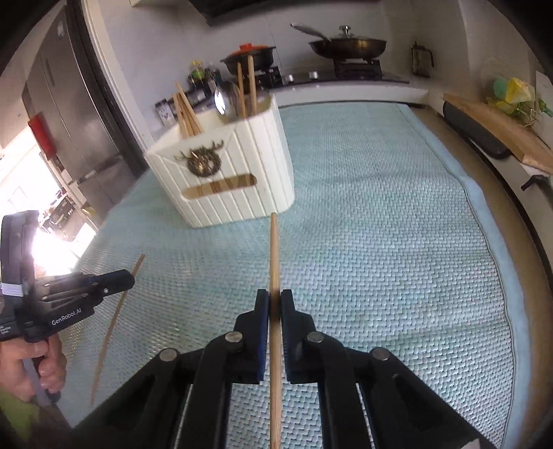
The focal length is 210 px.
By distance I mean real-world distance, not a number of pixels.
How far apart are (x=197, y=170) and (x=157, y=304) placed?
0.538 ft

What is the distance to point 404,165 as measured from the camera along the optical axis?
269 mm

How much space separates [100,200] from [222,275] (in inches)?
57.98

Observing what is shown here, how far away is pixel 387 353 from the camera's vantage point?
0.209ft

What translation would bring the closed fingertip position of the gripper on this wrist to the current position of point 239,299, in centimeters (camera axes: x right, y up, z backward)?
(-3.4, -2.3, -7.1)

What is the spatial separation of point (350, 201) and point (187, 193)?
20.3 cm

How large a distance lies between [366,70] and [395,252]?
2.566 feet

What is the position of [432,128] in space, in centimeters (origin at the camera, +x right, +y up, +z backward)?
(37.2, 25.8, -33.8)

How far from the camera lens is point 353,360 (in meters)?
0.067

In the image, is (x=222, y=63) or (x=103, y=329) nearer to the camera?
(x=103, y=329)

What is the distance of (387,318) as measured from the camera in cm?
15.1

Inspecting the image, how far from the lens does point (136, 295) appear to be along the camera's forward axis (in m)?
0.235

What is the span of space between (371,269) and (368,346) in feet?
0.244

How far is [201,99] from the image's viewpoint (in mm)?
846

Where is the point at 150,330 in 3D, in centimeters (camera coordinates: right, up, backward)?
(-13.9, -10.3, -19.6)

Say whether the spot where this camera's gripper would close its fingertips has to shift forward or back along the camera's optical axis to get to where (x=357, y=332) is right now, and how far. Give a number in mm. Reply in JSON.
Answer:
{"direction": "forward", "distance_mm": 23}

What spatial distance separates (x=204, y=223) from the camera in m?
0.284

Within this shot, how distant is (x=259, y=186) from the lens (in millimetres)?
235

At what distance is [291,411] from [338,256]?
0.490ft

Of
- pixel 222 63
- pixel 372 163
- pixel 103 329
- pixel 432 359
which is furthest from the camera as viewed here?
pixel 222 63

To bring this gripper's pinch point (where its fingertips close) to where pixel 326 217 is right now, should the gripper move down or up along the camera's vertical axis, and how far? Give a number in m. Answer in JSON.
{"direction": "up", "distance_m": 0.062}

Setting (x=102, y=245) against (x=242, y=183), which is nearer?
(x=242, y=183)

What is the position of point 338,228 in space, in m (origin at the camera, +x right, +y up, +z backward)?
(0.071, 0.012, -0.226)

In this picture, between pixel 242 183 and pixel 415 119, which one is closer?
pixel 242 183

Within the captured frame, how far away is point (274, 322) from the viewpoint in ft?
0.365

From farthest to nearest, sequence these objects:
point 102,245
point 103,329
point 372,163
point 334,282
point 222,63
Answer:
point 222,63, point 102,245, point 372,163, point 103,329, point 334,282

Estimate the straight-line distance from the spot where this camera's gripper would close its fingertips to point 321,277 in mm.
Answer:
79
